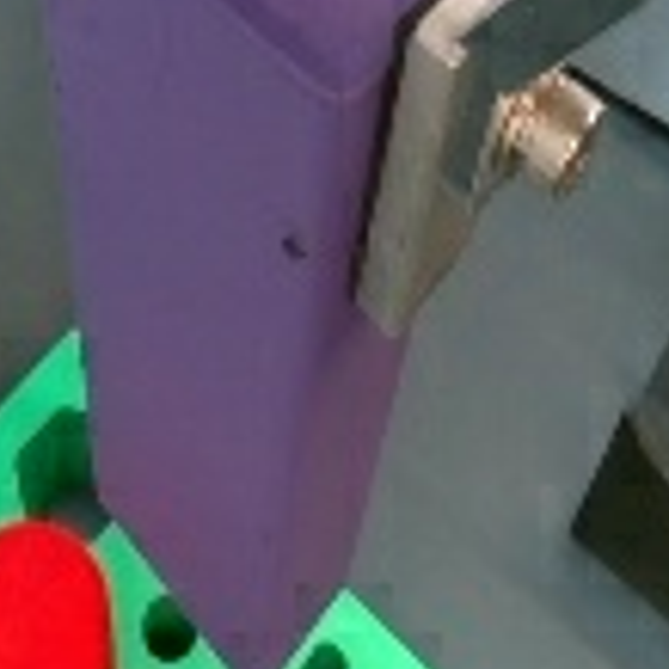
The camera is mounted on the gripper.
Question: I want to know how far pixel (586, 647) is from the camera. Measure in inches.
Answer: The depth is 17.7 in.

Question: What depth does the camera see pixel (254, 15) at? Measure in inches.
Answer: 4.6 in from the camera.

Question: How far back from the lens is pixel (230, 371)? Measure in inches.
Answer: Pixel (230, 371) sits about 6.3 in away.

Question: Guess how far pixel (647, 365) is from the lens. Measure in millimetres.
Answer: About 532 mm.

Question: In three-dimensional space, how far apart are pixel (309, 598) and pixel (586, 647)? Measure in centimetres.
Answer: About 26.1 cm, straight-line.

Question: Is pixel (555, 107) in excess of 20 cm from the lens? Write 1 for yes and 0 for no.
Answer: 0

